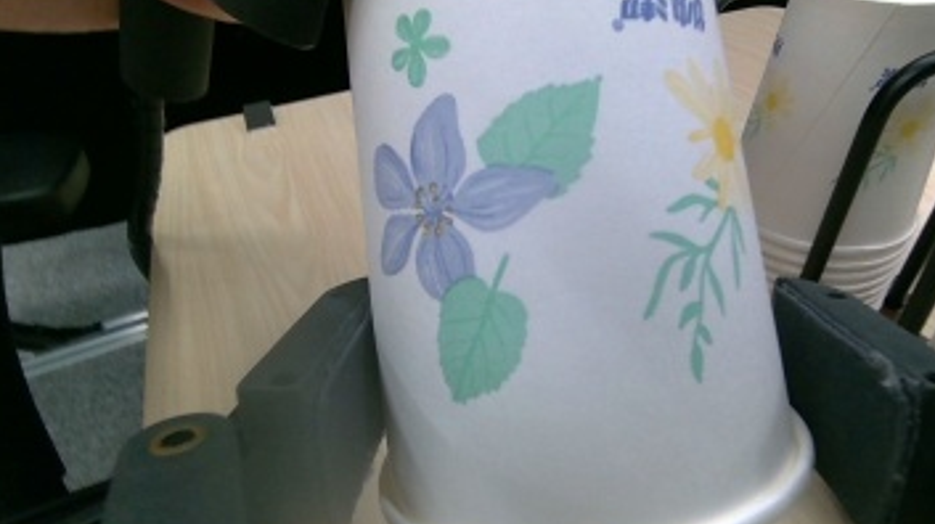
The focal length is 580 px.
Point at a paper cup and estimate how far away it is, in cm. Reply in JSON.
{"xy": [568, 265], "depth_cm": 6.8}
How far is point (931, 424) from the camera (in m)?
0.066
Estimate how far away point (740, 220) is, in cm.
7.6
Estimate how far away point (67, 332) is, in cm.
119.3
